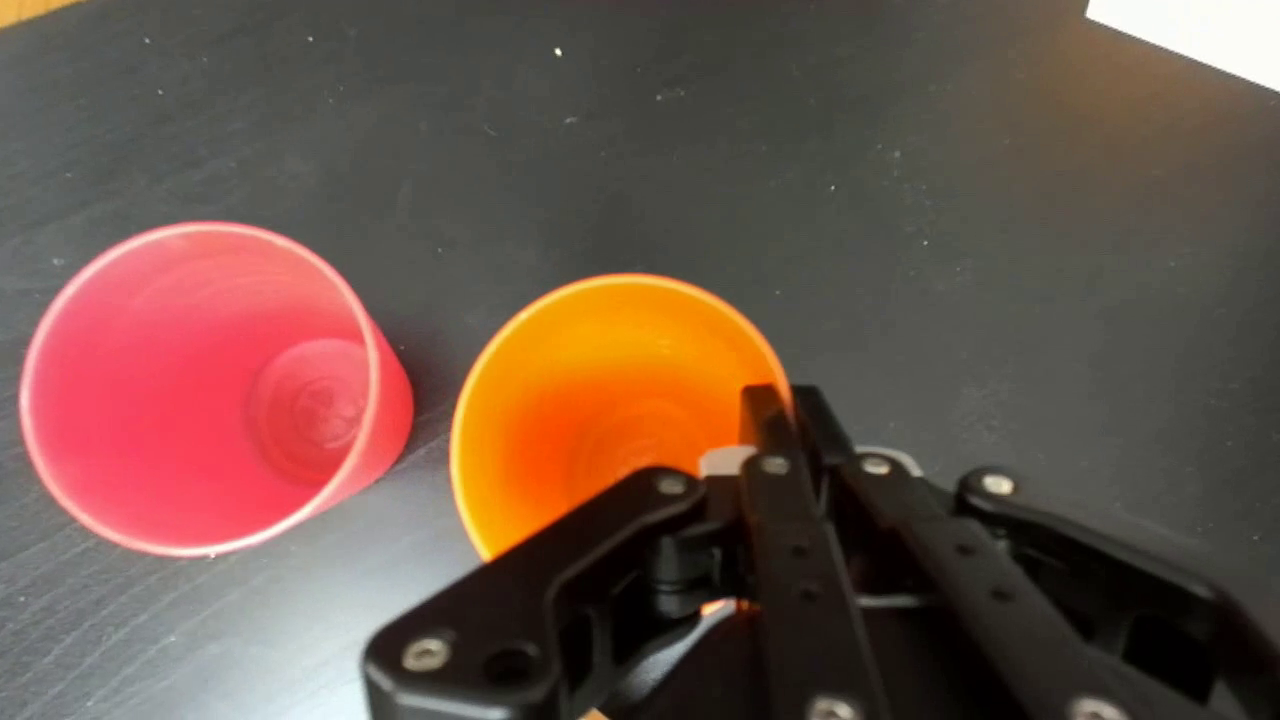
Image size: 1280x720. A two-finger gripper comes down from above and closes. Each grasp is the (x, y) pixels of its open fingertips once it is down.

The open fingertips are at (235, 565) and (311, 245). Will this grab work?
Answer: Yes

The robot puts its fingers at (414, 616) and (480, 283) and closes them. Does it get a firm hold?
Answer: No

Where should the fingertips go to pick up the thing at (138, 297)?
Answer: [[206, 566], [312, 243]]

